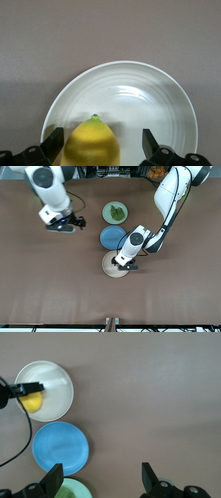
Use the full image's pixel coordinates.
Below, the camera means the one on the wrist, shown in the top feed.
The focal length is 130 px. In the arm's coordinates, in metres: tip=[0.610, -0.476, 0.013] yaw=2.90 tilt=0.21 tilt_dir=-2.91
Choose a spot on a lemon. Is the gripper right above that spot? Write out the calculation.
Lemon: pixel (92, 144)
Going straight down, the gripper lands at: (103, 135)
Offset right in the picture ≈ -0.015 m
Offset up in the picture ≈ 0.006 m, after correcting for the viewing angle (in raw pixels, the point is below the landing spot)
Picture right, in the arm's axes = (cos(yaw), sin(yaw)) = (cos(2.90), sin(2.90)) = (-0.971, 0.239)
Picture up, in the arm's axes = (-sin(yaw), cos(yaw)) = (-0.239, -0.971)
Move = offset right × picture right + offset up × picture up = -0.015 × (-0.971, 0.239) + 0.006 × (-0.239, -0.971) = (0.013, -0.009) m
New position = tip + move = (0.610, -0.476) + (0.013, -0.009) = (0.623, -0.485) m
Length of the move = √(0.013² + (-0.009)²) = 0.016 m
Lined up (within 0.02 m)? 0.016 < 0.02, so yes
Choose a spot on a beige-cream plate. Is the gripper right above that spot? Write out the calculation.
Beige-cream plate: pixel (155, 103)
Going straight down, the gripper lands at: (103, 135)
Offset right in the picture ≈ 0.073 m
Offset up in the picture ≈ 0.034 m
Picture right, in the arm's axes = (cos(yaw), sin(yaw)) = (cos(2.90), sin(2.90)) = (-0.971, 0.239)
Picture up, in the arm's axes = (-sin(yaw), cos(yaw)) = (-0.239, -0.971)
Move = offset right × picture right + offset up × picture up = 0.073 × (-0.971, 0.239) + 0.034 × (-0.239, -0.971) = (-0.079, -0.016) m
New position = tip + move = (0.610, -0.476) + (-0.079, -0.016) = (0.531, -0.492) m
Length of the move = √((-0.079)² + (-0.016)²) = 0.081 m
Lined up (within 0.02 m)? 0.081 ≥ 0.02, so no
